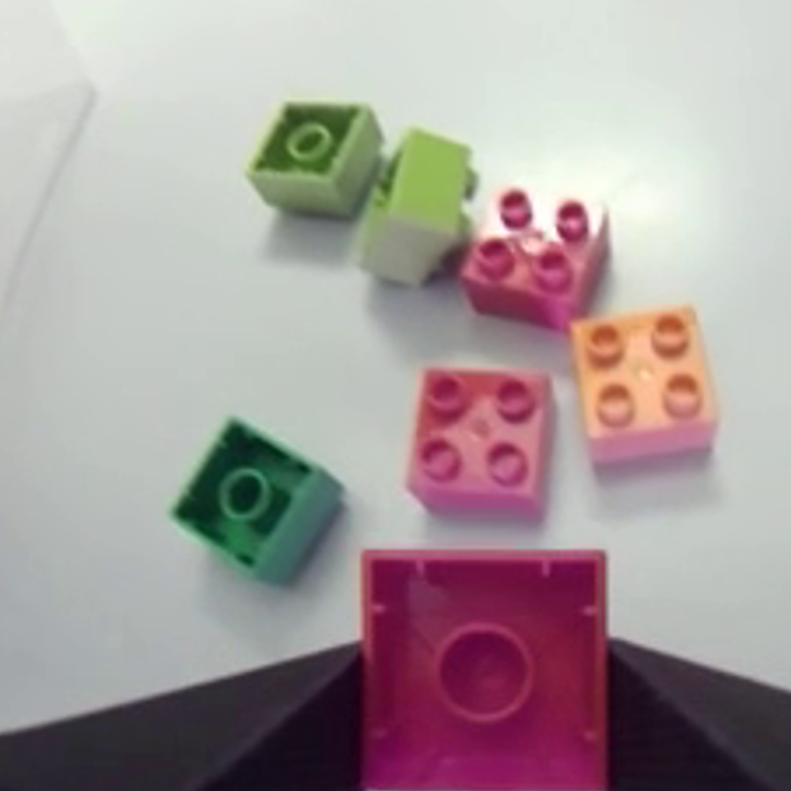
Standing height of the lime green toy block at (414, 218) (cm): 3.6
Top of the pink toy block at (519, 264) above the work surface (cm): 2.3
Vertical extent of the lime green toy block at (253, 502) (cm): 2.3
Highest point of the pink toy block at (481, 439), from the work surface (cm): 2.2
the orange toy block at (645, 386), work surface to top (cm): 2.2
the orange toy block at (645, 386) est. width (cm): 3.1
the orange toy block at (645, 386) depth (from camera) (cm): 18.5
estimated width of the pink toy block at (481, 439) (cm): 3.1
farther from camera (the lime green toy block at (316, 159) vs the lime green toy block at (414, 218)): lime green toy block at (316, 159)
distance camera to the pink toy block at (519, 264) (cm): 20.3
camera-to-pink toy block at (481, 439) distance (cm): 18.9
